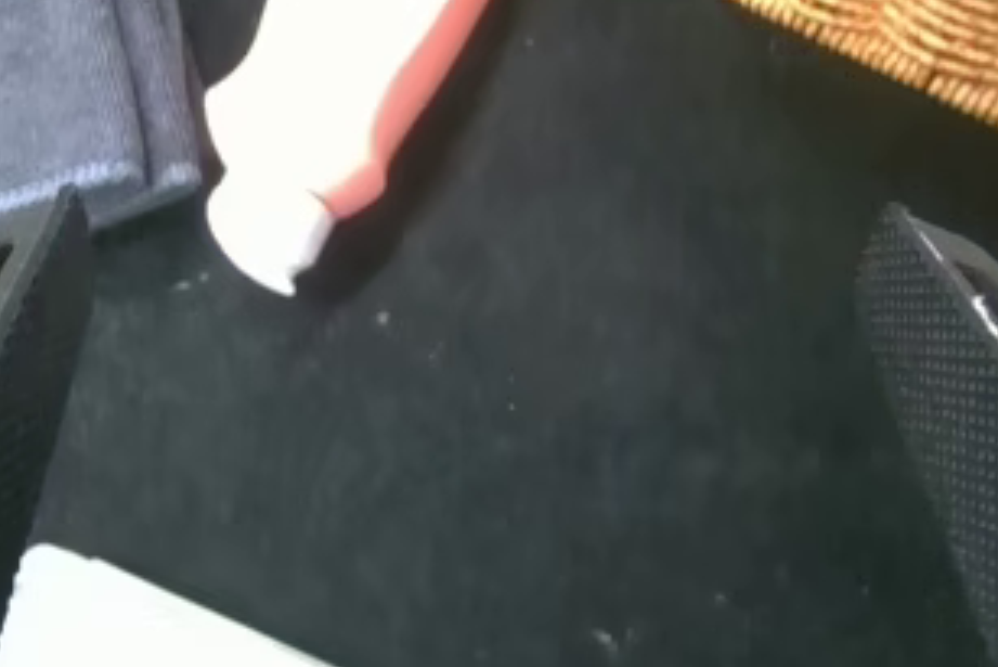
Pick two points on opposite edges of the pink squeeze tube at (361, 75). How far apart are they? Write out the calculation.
Physical size ≈ 4.6 cm
Edge pixels: (262, 23), (420, 106)
Apparent size = √((420 − 262)² + (106 − 23)²) = 178 px
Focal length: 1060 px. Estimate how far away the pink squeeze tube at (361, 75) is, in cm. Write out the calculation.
Distance from the camera = focal length × physical size / apparent size = 1060 × 4.6 / 178 = 27.4 cm
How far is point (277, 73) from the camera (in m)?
0.258
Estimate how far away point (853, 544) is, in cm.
20.8
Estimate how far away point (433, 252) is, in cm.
25.6
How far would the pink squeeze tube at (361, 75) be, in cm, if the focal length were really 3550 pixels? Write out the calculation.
Distance from the camera = focal length × physical size / apparent size = 3550 × 4.6 / 178 = 91.7 cm
